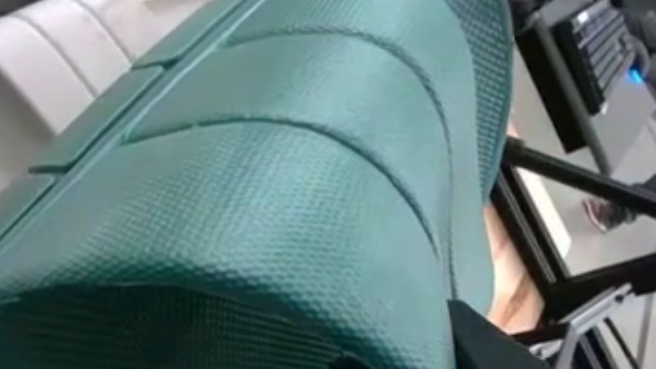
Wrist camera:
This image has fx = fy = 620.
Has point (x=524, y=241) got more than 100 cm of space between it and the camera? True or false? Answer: False.
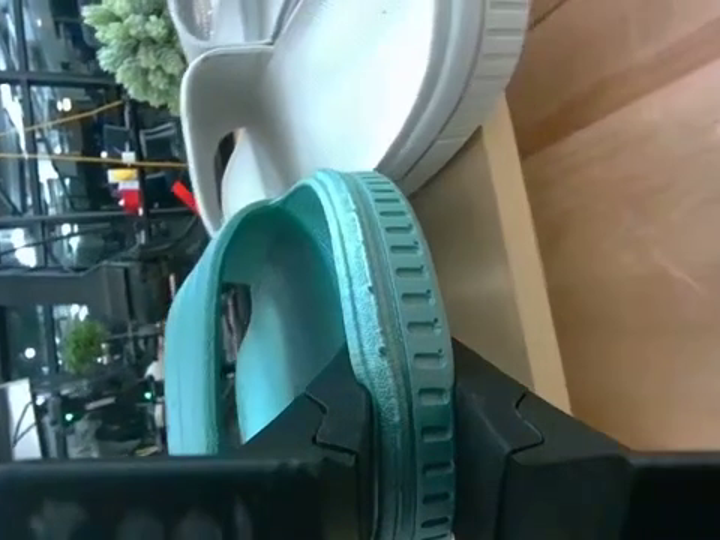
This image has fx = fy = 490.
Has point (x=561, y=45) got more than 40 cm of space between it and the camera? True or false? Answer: False.
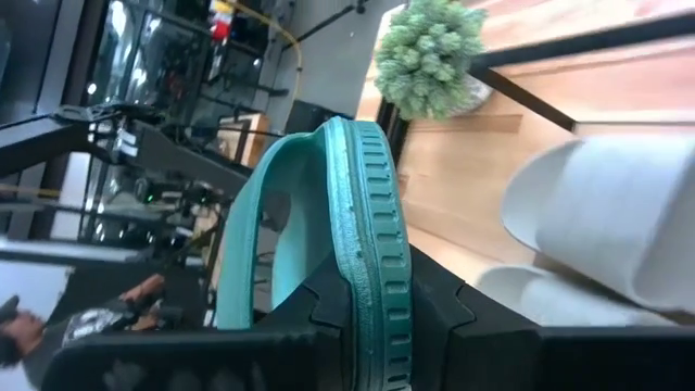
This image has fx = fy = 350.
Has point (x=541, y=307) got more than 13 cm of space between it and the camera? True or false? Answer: True.
